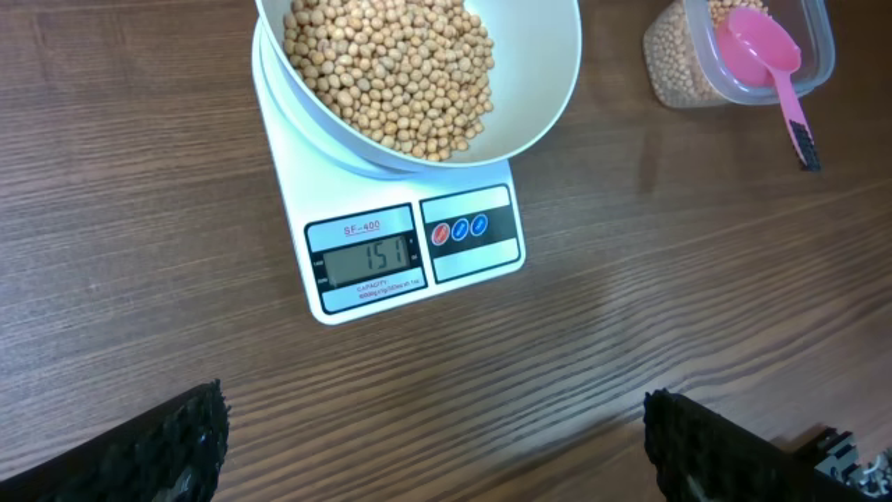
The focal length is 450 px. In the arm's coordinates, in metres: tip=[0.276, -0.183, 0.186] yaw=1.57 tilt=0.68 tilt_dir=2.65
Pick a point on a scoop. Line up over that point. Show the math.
Scoop: pixel (767, 48)
Where the gripper would land: (328, 345)
Offset right in the image ~ 0.336 m
Offset up in the image ~ 0.241 m
Image right, in the arm's axes = (cos(yaw), sin(yaw)) = (cos(1.57), sin(1.57)) = (0.001, 1.000)
Image up, in the arm's axes = (-sin(yaw), cos(yaw)) = (-1.000, 0.001)
Move = offset right * image right + offset up * image up = 0.336 * (0.001, 1.000) + 0.241 * (-1.000, 0.001) = (-0.241, 0.336) m
Goal = tip + move = (0.276, -0.183) + (-0.241, 0.336) = (0.035, 0.153) m
Distance to move = sqrt((-0.241)**2 + 0.336**2) = 0.413 m
Lined up to begin with (within 0.02 m)? 0.413 >= 0.02, so no
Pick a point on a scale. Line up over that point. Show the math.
Scale: pixel (404, 236)
Where the gripper would land: (328, 345)
Offset right in the image ~ 0.042 m
Offset up in the image ~ 0.068 m
Image right, in the arm's axes = (cos(yaw), sin(yaw)) = (cos(1.57), sin(1.57)) = (0.001, 1.000)
Image up, in the arm's axes = (-sin(yaw), cos(yaw)) = (-1.000, 0.001)
Move = offset right * image right + offset up * image up = 0.042 * (0.001, 1.000) + 0.068 * (-1.000, 0.001) = (-0.068, 0.042) m
Goal = tip + move = (0.276, -0.183) + (-0.068, 0.042) = (0.208, -0.141) m
Distance to move = sqrt((-0.068)**2 + 0.042**2) = 0.080 m
Lined up to begin with (within 0.02 m)? 0.080 >= 0.02, so no
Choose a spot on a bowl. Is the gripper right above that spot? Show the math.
Bowl: pixel (534, 27)
Where the gripper would land: (328, 345)
Offset right in the image ~ 0.102 m
Offset up in the image ~ 0.190 m
Image right, in the arm's axes = (cos(yaw), sin(yaw)) = (cos(1.57), sin(1.57)) = (0.001, 1.000)
Image up, in the arm's axes = (-sin(yaw), cos(yaw)) = (-1.000, 0.001)
Move = offset right * image right + offset up * image up = 0.102 * (0.001, 1.000) + 0.190 * (-1.000, 0.001) = (-0.190, 0.102) m
Goal = tip + move = (0.276, -0.183) + (-0.190, 0.102) = (0.086, -0.081) m
Distance to move = sqrt((-0.190)**2 + 0.102**2) = 0.216 m
Lined up (within 0.02 m)? 0.216 >= 0.02, so no
